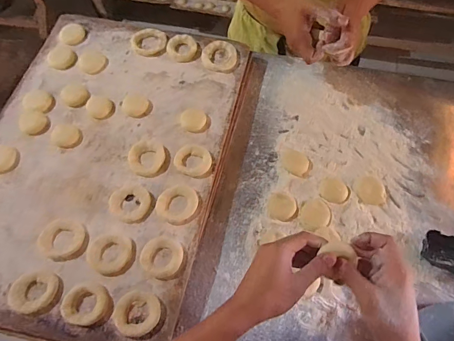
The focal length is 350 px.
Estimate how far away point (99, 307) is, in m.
0.498
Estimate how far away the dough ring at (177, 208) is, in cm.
57.3
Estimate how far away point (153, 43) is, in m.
0.717
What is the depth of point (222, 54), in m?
0.706
